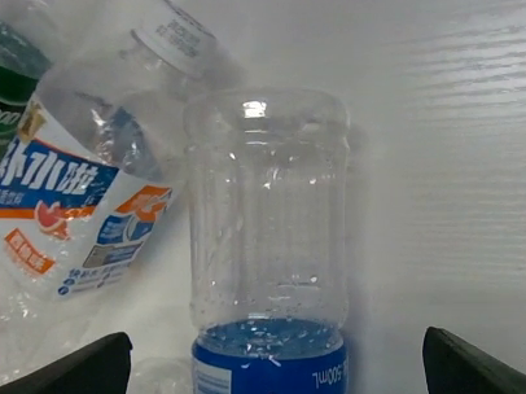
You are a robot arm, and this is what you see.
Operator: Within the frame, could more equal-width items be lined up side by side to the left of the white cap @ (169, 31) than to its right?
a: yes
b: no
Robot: b: no
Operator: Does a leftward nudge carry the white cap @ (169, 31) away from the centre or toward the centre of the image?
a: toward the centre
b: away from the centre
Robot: b: away from the centre
